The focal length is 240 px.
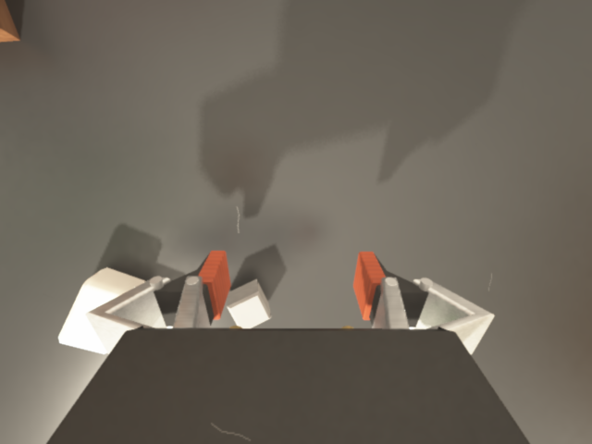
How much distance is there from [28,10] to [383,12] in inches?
7.26

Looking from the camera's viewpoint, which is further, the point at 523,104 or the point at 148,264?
the point at 523,104

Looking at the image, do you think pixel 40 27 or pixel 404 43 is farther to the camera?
pixel 404 43

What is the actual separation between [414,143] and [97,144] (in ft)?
0.639

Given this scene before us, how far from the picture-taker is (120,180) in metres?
0.134

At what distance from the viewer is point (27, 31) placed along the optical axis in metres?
0.113

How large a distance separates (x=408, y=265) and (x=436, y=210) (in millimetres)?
47

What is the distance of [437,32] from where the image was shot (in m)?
0.157

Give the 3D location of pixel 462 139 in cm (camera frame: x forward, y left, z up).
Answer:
(17.7, -12.3, 6.1)

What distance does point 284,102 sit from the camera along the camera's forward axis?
145mm

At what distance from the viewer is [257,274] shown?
163 millimetres

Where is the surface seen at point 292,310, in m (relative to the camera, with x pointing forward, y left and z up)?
(0.174, 0.002, -0.064)

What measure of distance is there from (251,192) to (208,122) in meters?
0.046

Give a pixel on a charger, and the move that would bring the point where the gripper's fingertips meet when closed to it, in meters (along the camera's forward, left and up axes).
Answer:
(91, 299), offset (-0.005, 0.103, -0.014)

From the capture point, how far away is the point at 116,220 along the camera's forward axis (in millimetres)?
137

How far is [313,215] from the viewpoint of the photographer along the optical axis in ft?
0.535

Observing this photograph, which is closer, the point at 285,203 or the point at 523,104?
the point at 285,203

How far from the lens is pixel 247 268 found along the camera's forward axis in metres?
0.160

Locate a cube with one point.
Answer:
[248, 305]
